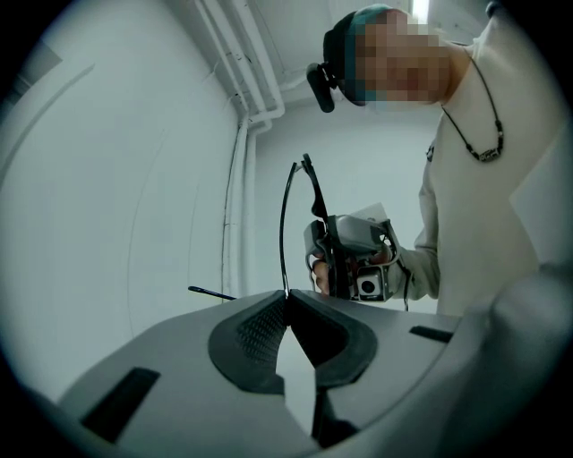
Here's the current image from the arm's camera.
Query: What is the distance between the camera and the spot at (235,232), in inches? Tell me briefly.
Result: Relative to the camera, the spot at (235,232) sits at a depth of 35.8 in.
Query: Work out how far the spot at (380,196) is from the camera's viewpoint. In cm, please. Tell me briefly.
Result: The camera is separated from the spot at (380,196) by 95.1 cm.
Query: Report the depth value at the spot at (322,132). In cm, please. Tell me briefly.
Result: Along the camera's viewing axis, the spot at (322,132) is 122.6 cm out.
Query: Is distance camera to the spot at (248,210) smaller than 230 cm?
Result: yep
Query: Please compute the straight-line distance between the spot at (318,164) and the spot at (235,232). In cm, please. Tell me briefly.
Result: The 3D distance between the spot at (318,164) and the spot at (235,232) comes to 91.5 cm.
